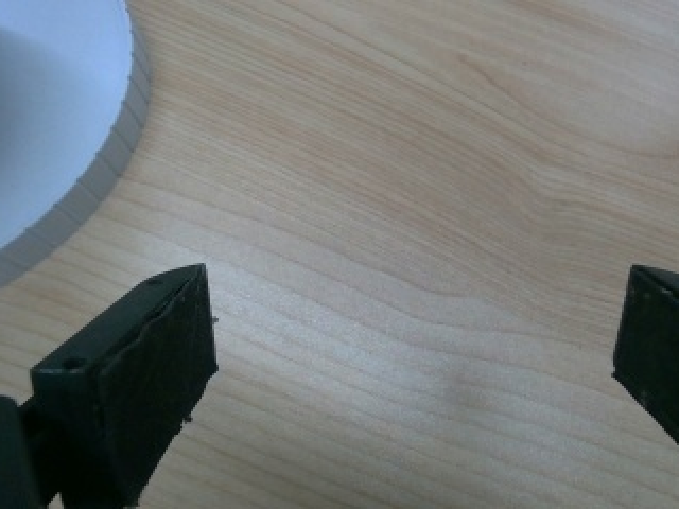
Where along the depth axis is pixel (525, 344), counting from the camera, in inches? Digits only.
6

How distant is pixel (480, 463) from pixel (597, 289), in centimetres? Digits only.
7

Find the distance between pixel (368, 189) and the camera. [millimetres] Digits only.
162

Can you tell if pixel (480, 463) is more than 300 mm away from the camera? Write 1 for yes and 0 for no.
0

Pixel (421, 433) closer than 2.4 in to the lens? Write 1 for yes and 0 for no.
0

